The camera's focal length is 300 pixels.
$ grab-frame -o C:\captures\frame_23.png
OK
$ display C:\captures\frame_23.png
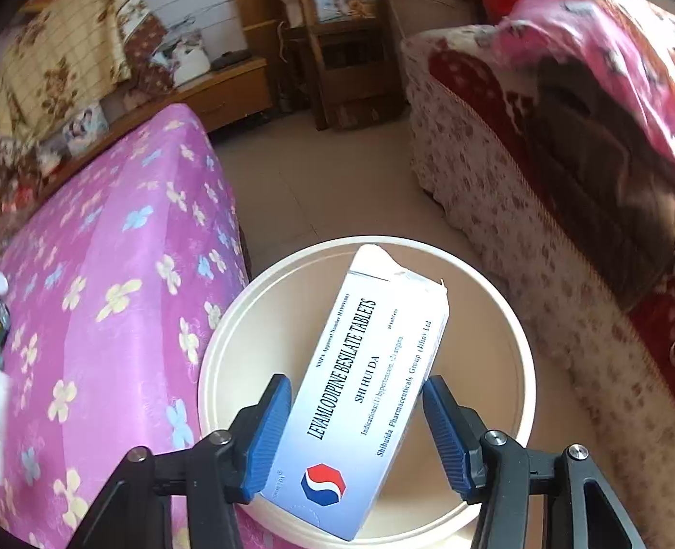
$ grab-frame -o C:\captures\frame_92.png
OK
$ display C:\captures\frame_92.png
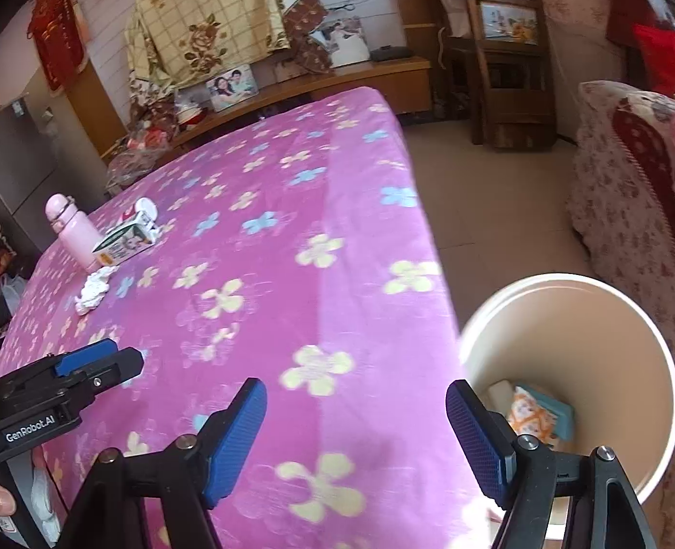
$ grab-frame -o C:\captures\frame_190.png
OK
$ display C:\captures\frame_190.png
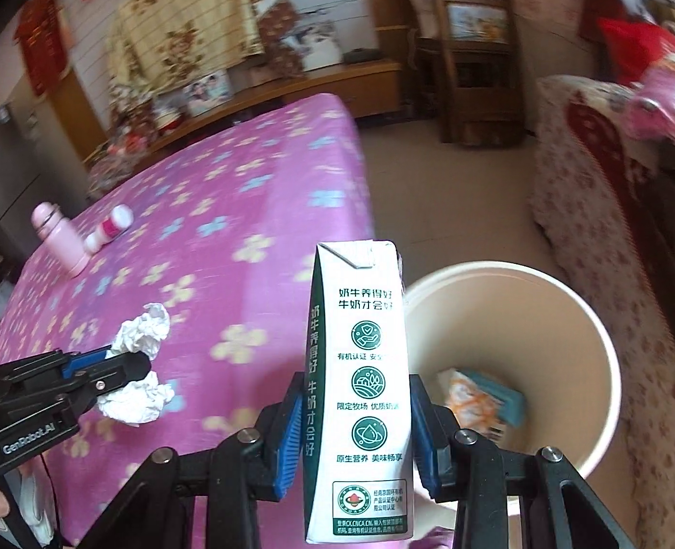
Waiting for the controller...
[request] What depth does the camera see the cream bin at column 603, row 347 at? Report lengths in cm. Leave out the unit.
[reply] 20.2
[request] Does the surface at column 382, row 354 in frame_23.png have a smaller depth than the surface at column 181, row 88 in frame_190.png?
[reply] yes
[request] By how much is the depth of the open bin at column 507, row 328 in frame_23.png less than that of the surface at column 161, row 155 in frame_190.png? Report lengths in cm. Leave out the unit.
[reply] 107.1
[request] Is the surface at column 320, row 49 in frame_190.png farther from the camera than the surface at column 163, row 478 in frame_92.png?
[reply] yes
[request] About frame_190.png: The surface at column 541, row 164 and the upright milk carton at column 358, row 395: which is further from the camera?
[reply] surface at column 541, row 164
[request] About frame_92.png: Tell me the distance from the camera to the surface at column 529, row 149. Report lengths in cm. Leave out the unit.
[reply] 105.8
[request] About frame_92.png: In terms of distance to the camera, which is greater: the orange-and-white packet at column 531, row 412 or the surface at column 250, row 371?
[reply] orange-and-white packet at column 531, row 412
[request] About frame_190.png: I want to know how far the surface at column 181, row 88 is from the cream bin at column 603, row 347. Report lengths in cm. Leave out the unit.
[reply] 190.1
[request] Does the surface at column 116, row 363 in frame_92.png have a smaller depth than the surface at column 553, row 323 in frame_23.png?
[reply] yes
